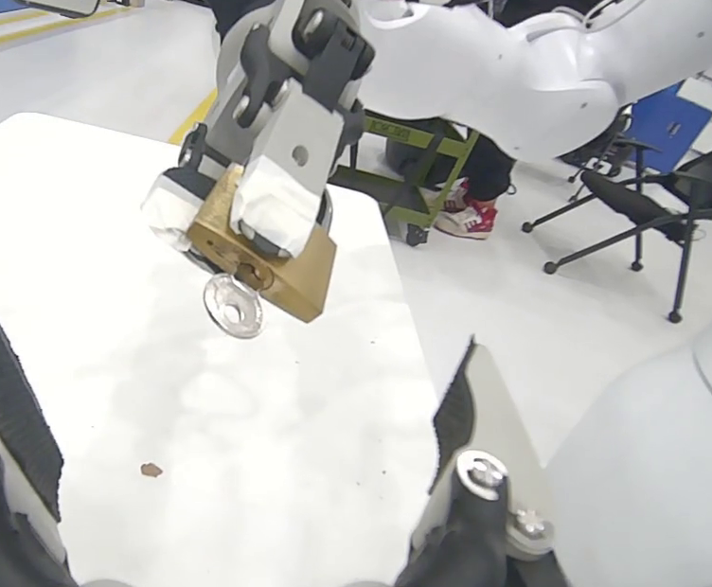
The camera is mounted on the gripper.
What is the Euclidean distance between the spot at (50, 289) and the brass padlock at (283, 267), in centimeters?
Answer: 35cm
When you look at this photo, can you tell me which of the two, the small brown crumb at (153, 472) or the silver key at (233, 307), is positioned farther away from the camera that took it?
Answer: the small brown crumb
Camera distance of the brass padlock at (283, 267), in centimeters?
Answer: 13cm
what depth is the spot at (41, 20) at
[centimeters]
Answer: 323cm
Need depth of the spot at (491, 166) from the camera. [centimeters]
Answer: 237cm
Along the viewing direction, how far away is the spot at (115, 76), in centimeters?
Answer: 283cm
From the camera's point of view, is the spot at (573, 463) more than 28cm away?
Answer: yes
